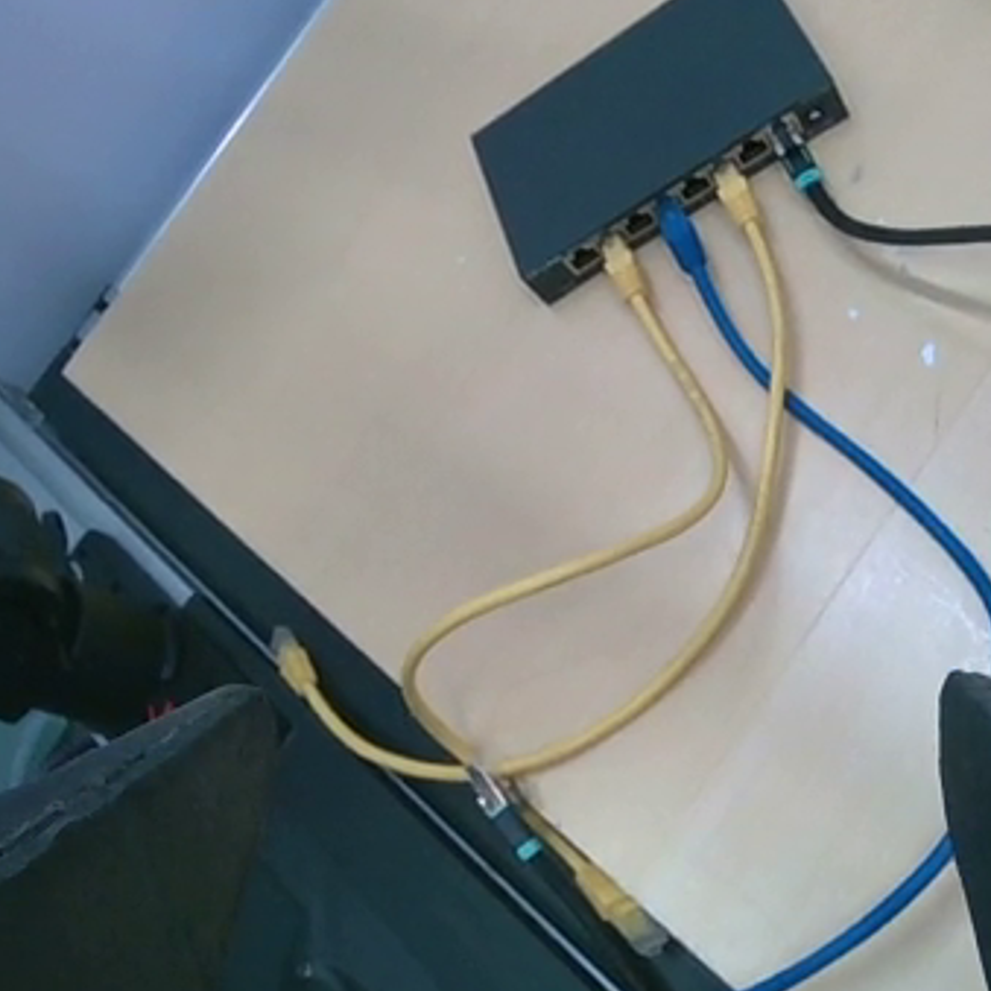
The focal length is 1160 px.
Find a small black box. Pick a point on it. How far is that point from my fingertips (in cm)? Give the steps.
Where the fingertips would meet: at (602, 707), depth ~ 14.9 cm
Small black box: at (632, 127), depth ~ 51.3 cm
Forward = object depth - fingertip depth = 51.3 - 14.9 = 36.4 cm
Right of the fingertips ~ 0.1 cm
Down from the fingertips ~ -21.1 cm
Distance = sqrt(forward**2 + right**2 + down**2) = sqrt(36.4**2 + 0.1**2 + (-21.1)**2) = 42.1 cm
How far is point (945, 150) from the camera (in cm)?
46.5
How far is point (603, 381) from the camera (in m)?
0.503
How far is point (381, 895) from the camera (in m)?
0.463
